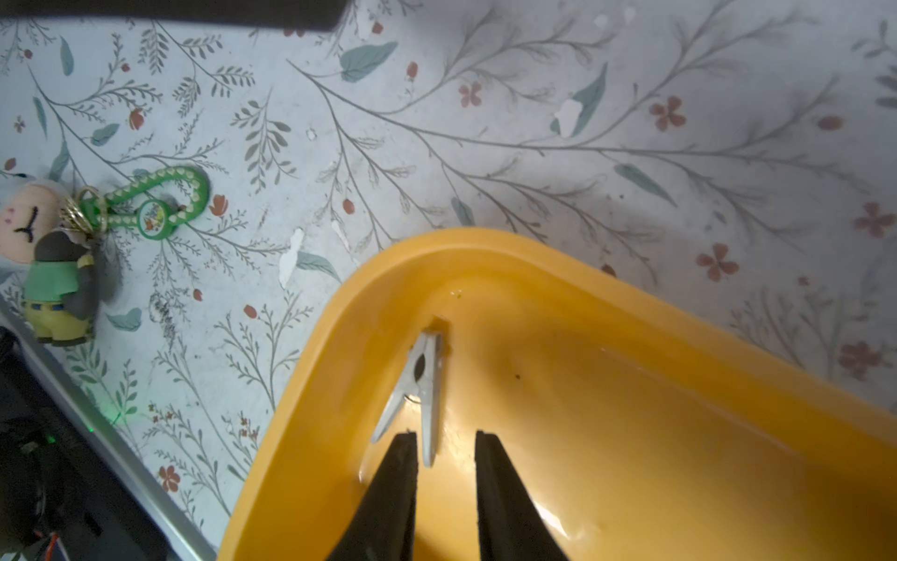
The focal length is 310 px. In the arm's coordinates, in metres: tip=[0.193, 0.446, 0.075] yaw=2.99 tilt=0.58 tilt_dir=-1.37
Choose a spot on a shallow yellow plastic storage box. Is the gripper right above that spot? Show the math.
Shallow yellow plastic storage box: pixel (680, 449)
Where the gripper would land: (470, 401)
Error right in the image ~ 0.086 m
Error up in the image ~ -0.012 m
Image right, in the arm's axes = (cos(yaw), sin(yaw)) = (cos(2.99), sin(2.99)) = (-0.989, 0.151)
Image up, in the arm's axes = (-sin(yaw), cos(yaw)) = (-0.151, -0.989)
Move = error right * image right + error up * image up = 0.086 * (-0.989, 0.151) + (-0.012) * (-0.151, -0.989) = (-0.083, 0.025) m
Goal = tip + move = (0.193, 0.446) + (-0.083, 0.025) = (0.110, 0.471) m
Distance to move = sqrt((-0.083)**2 + 0.025**2) = 0.087 m
Lined up (within 0.02 m)? 0.087 >= 0.02, so no
